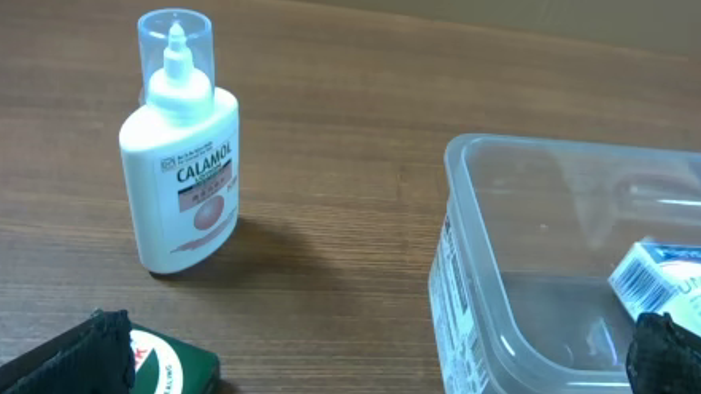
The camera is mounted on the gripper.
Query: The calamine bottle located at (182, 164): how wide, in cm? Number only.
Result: 5.4
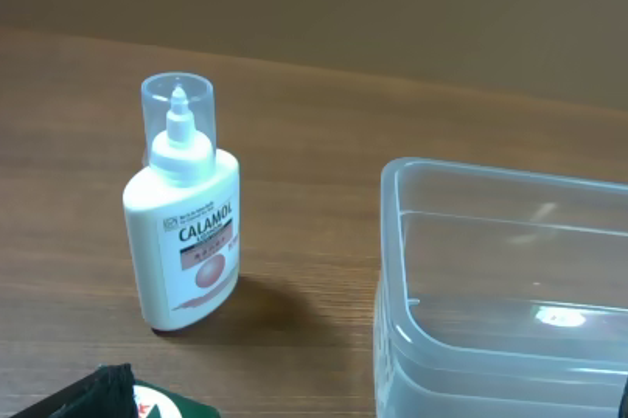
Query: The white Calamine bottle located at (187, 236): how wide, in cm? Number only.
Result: 5.5
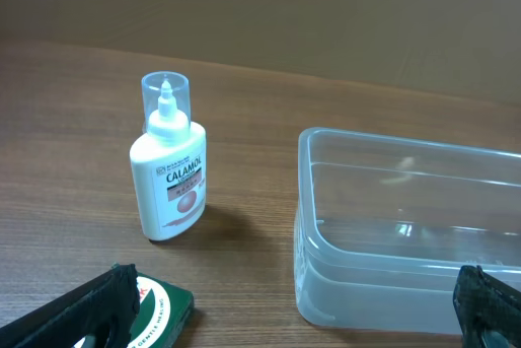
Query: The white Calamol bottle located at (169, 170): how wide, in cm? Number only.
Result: 5.4
